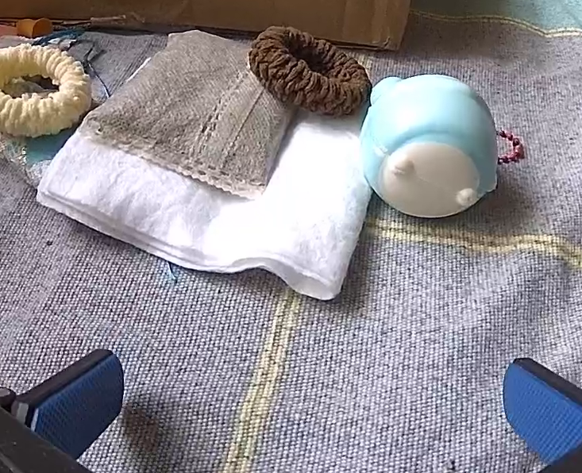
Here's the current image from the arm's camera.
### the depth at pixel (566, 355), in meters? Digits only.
0.164

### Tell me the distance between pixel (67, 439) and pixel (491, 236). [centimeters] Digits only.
14.9

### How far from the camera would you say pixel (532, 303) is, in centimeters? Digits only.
17.6

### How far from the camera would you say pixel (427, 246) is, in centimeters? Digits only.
19.3

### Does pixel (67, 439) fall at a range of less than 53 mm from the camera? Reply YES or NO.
NO

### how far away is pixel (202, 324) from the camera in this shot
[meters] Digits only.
0.175

